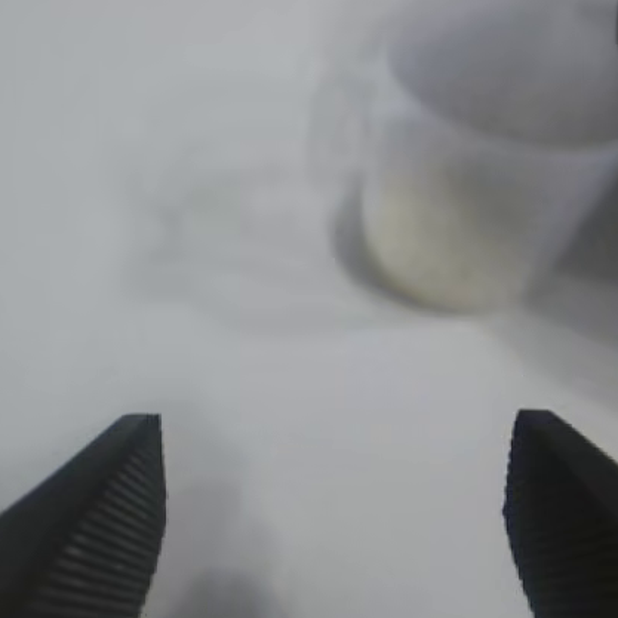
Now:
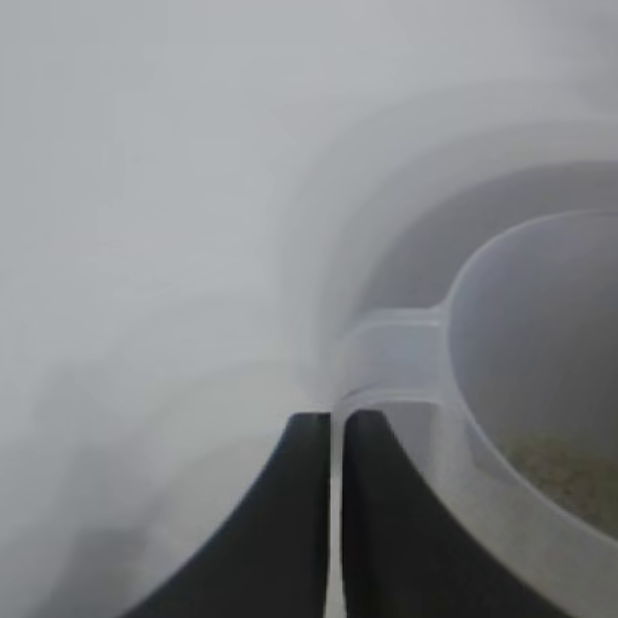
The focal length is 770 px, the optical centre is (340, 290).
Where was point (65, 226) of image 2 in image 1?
[151, 30]
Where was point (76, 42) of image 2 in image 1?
out of view
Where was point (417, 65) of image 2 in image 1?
out of view
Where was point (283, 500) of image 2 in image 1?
on the gripper
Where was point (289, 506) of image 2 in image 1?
on the gripper
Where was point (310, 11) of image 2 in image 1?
out of view
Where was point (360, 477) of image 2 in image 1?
on the gripper
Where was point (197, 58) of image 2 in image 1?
out of view
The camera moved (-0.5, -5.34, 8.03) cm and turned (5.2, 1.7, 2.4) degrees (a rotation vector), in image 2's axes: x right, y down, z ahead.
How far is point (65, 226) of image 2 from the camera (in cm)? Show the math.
Same point in image 1: (151, 30)
Lens distortion: small
With the camera's turn undone = (151, 30) rotated by (-5.2, -1.7, -2.4) degrees = (123, 112)
Shift in y = 112 − 226 = -114 px
Pixels from centre = 112 − 290 = -178 px
Depth = (focal length × move down − pixels from centre × move ahead) ÷ shift = (770 × (-5.34) − (-178) × 8.03) ÷ (-114) = (-4111.8 − (-1429.34)) ÷ (-114) = -2682.46 ÷ (-114) = 23.5 cm
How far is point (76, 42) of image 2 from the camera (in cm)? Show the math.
Same point in image 1: out of view, so can't triangulate
Depth ≈ 30.9 cm
